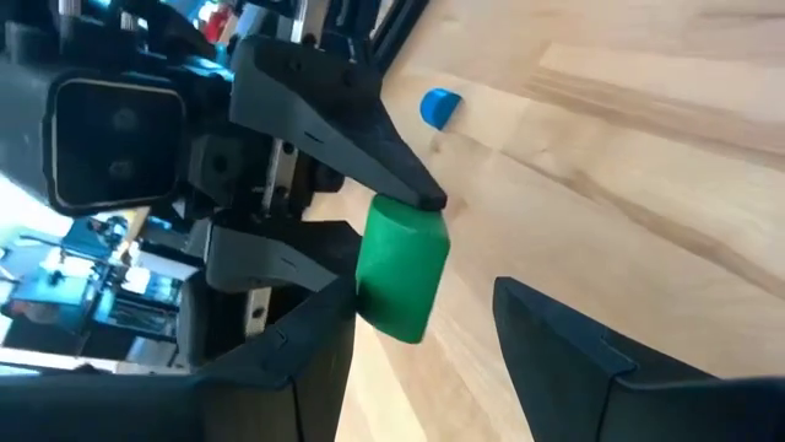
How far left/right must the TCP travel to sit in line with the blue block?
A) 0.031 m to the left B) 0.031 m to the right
B

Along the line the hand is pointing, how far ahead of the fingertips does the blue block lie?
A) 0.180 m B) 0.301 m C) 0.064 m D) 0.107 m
B

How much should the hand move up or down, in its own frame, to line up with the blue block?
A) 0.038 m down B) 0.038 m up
B

